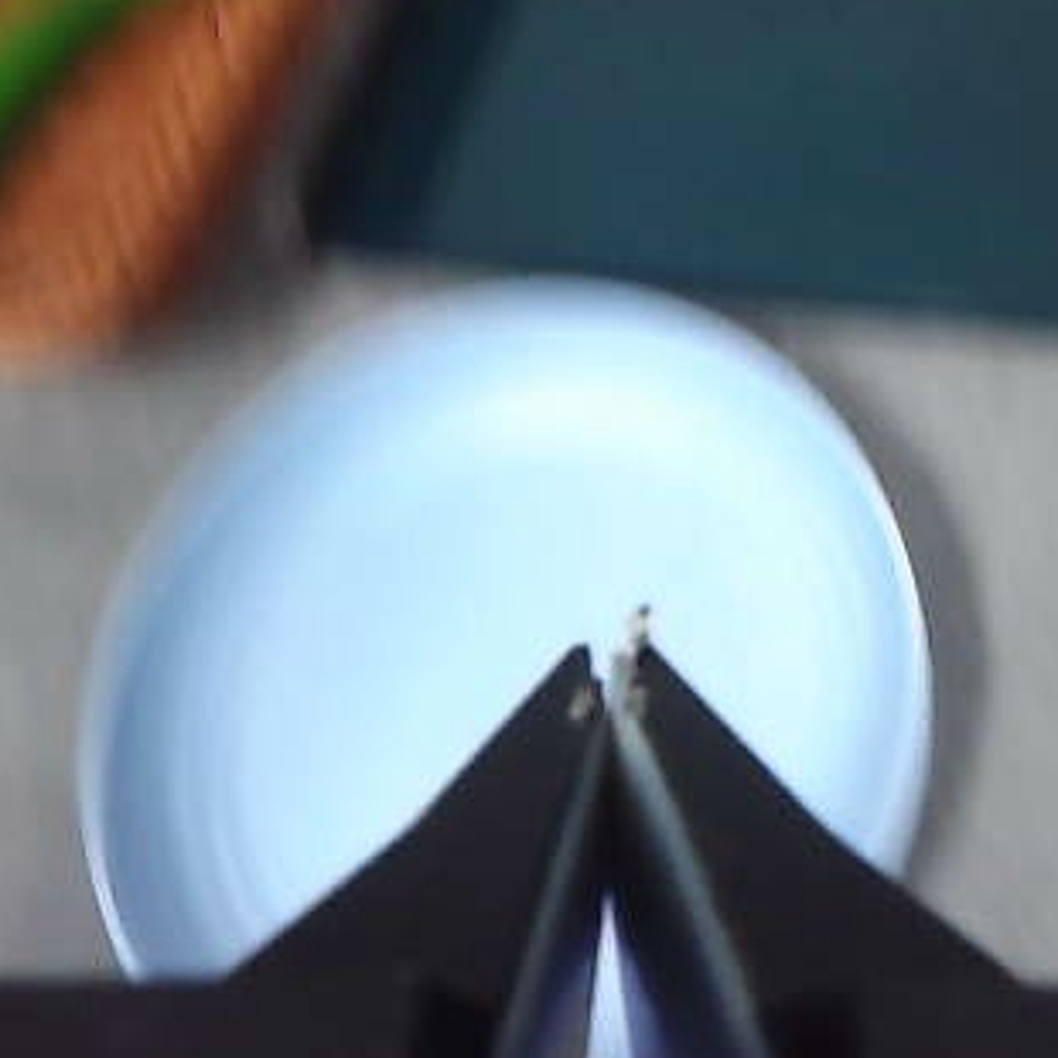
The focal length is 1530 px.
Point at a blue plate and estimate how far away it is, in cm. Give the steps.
Pixel: (383, 564)
Edge pixels: (88, 666), (906, 550)
Span in the image = √((906 − 88)² + (666 − 550)²) = 826 px
Real span ≈ 20.2 cm
Depth = focal length × real span ÷ span in the image = 1530 × 20.2 ÷ 826 = 37.4 cm
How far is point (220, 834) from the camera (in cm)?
37.8
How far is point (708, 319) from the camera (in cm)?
39.7
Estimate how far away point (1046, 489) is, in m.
0.35
